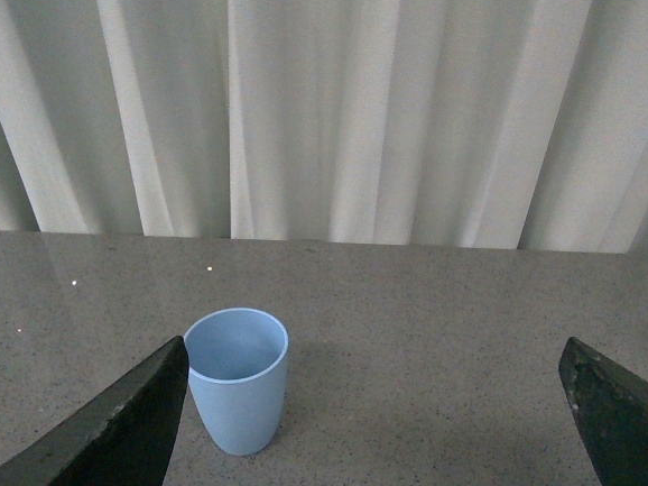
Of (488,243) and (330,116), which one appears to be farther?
(488,243)

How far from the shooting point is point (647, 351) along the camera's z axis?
492 millimetres

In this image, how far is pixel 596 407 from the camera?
3.40 inches

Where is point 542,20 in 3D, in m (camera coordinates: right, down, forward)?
(0.244, -0.248, 0.502)

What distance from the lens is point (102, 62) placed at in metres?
0.574

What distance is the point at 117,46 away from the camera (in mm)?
527

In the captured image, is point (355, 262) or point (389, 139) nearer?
point (389, 139)

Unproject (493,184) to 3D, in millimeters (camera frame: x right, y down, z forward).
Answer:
(235, -80, 618)

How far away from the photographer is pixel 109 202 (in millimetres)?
706

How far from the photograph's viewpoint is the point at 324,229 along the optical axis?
28.13 inches

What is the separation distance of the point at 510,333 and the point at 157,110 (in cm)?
51.5

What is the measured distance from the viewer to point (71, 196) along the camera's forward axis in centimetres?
66.0

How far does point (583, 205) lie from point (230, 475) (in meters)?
0.580

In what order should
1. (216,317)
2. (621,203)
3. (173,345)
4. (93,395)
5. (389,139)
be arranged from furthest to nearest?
(621,203) → (389,139) → (93,395) → (216,317) → (173,345)

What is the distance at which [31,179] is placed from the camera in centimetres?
65.3

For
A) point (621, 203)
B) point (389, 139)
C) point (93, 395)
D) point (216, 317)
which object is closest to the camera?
point (216, 317)

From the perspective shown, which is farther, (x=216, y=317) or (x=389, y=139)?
(x=389, y=139)

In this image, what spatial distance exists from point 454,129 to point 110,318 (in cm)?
50.0

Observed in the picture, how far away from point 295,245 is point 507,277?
0.311m

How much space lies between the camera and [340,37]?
55.4 centimetres

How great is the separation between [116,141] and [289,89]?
10.49 inches

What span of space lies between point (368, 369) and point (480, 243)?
320mm

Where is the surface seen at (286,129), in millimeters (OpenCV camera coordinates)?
(-50, -151, 605)
